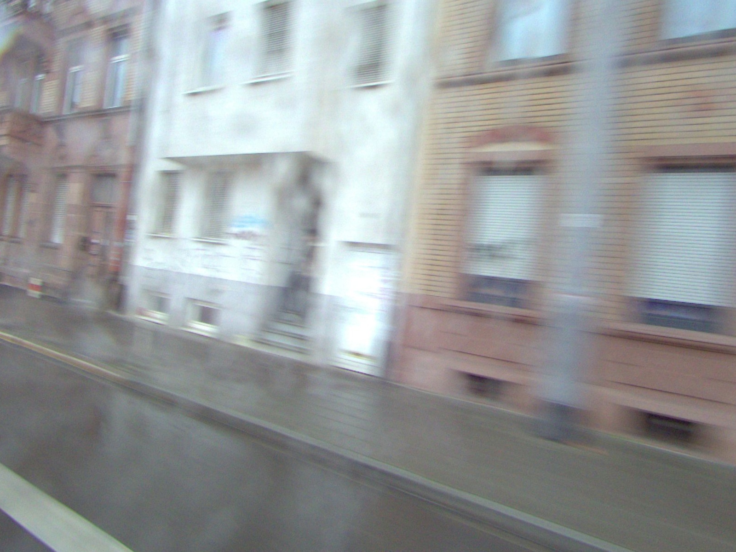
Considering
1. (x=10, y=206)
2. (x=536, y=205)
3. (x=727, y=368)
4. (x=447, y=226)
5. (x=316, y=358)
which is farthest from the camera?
(x=10, y=206)

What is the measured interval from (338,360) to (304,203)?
344 cm

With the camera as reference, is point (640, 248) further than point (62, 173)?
No

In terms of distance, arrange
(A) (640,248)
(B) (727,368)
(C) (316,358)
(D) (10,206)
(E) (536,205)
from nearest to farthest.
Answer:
(B) (727,368) → (A) (640,248) → (E) (536,205) → (C) (316,358) → (D) (10,206)

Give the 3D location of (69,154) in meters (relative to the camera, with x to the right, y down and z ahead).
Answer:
(-8.32, -3.24, 12.88)

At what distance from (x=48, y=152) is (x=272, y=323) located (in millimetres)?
9624

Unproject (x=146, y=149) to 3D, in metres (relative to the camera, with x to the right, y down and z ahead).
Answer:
(-5.23, -2.87, 10.91)

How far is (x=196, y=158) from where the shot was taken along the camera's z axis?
9.11 metres

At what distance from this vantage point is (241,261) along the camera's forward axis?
8972 mm

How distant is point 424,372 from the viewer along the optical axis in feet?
22.1

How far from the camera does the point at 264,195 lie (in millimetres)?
8805

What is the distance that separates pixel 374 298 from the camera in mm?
7561

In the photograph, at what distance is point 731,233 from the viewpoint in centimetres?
522

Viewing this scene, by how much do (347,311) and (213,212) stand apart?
4028 mm

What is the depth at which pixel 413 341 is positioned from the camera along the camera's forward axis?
6.96 meters

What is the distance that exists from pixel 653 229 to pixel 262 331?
6.60m

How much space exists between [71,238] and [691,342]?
45.4ft

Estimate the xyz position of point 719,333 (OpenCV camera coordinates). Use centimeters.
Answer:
(411, 65, 523)

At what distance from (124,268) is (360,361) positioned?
6.68 meters

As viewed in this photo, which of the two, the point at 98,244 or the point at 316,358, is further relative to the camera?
the point at 98,244

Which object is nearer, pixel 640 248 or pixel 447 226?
pixel 640 248

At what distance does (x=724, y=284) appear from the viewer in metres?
5.21

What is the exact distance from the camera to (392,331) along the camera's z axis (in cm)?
716
